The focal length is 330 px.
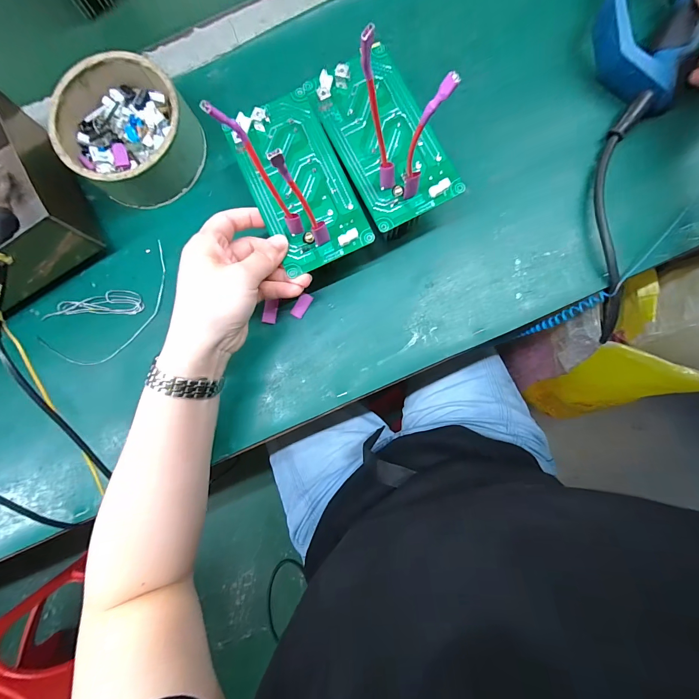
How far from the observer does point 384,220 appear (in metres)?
0.279

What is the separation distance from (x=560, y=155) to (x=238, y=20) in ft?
1.210

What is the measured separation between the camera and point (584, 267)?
0.322 meters

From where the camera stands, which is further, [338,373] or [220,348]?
[338,373]

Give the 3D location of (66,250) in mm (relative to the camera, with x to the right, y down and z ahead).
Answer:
(-287, -101, 336)

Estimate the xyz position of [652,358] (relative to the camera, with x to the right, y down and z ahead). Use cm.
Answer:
(38.1, 1.2, 41.7)

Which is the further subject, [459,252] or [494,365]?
[494,365]

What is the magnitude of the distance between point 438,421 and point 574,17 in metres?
0.499

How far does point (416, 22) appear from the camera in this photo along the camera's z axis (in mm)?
348

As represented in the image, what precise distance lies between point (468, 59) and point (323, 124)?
0.642 feet

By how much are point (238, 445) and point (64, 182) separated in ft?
0.975

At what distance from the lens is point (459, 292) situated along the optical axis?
323 millimetres

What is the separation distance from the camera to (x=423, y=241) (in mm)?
325

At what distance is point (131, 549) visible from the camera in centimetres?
24.6

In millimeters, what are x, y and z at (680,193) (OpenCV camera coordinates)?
(319, -150, 320)

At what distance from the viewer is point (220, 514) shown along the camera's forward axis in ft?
3.555

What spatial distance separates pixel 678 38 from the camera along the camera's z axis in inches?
11.66

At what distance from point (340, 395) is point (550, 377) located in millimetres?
554

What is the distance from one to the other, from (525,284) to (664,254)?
0.431ft

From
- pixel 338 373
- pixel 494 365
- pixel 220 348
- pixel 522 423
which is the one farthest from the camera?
pixel 494 365

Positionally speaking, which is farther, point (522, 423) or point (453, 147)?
point (522, 423)

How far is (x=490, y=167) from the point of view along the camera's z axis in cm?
33.6

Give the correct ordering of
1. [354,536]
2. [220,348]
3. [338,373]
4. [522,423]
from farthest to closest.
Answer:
[522,423], [338,373], [354,536], [220,348]
